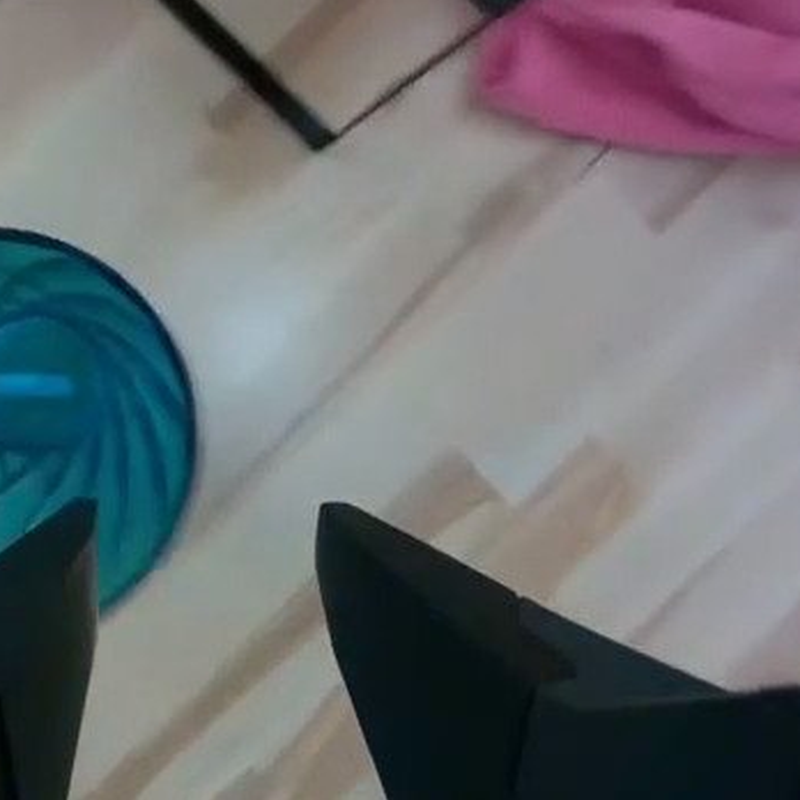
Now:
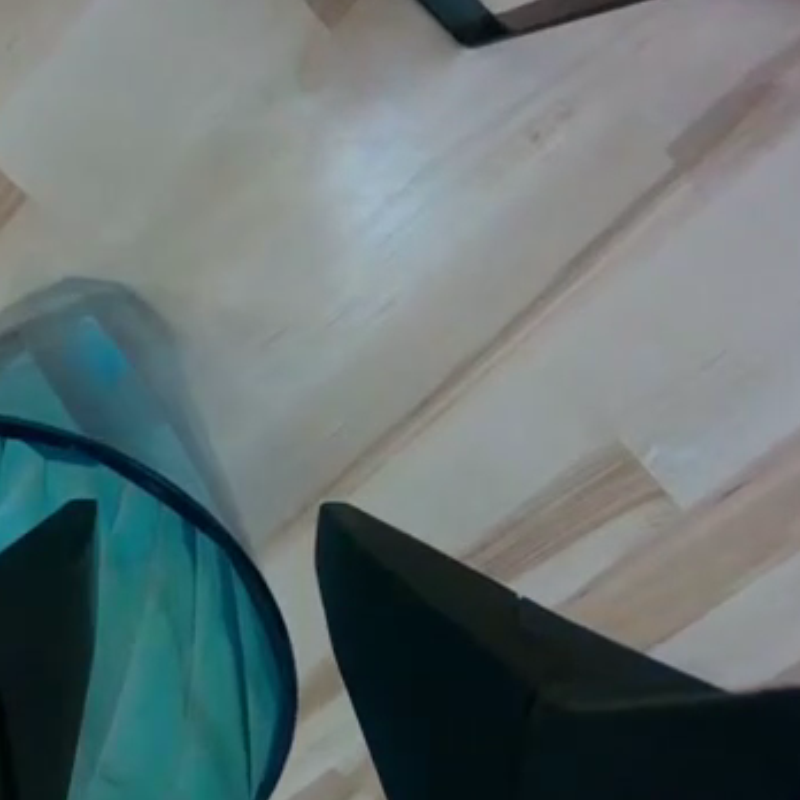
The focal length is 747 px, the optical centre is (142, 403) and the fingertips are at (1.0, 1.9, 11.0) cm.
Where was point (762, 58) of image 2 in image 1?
[509, 173]
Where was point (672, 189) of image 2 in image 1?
[466, 259]
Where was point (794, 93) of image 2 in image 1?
[532, 197]
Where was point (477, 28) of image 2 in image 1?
[322, 138]
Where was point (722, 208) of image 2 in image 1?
[501, 273]
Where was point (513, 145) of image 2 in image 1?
[354, 222]
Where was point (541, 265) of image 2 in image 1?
[381, 310]
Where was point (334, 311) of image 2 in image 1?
[234, 346]
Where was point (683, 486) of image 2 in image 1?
[510, 487]
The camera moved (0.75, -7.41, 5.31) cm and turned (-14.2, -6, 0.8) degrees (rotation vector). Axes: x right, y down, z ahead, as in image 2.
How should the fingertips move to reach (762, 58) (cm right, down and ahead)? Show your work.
Match in image 1: (509, 173)
Lens distortion: small
Without the rotation = (509, 173) rotated by (14.2, 6, -0.8) degrees = (661, -83)
Shift in y = -83 - 58 = -141 px
Pixels from centre = -83 - 403 = -486 px
Depth = (focal length * move down - pixels from centre * move ahead) / shift = (747 * (-7.41) - (-486) * 5.31) / (-141) = (-5535.27 - (-2580.66)) / (-141) = -2954.61 / (-141) = 21.0 cm
Right of the camera: about 17.7 cm
Down from the camera: about -9.8 cm
From the fingertips = (right, down, depth) - fingertips = (17.7, -9.8, 21.0) - (1.0, 1.9, 11.0) = (16.7, -11.7, 10.0) cm
Would the fingertips close on that exact spot? no
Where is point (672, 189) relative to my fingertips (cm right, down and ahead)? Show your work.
Match in image 1: (466, 259)
Lens distortion: small
Without the rotation = (466, 259) rotated by (14.2, 6, -0.8) degrees = (595, 32)
Shift in y = 32 - 189 = -157 px
Pixels from centre = 32 - 403 = -371 px
Depth = (focal length * move down - pixels from centre * move ahead) / shift = (747 * (-7.41) - (-371) * 5.31) / (-157) = (-5535.27 - (-1970.01)) / (-157) = -3565.26 / (-157) = 22.7 cm
Right of the camera: about 16.3 cm
Down from the camera: about -6.6 cm
From the fingertips = (right, down, depth) - fingertips = (16.3, -6.6, 22.7) - (1.0, 1.9, 11.0) = (15.3, -8.5, 11.7) cm
Would the fingertips close on that exact spot? no
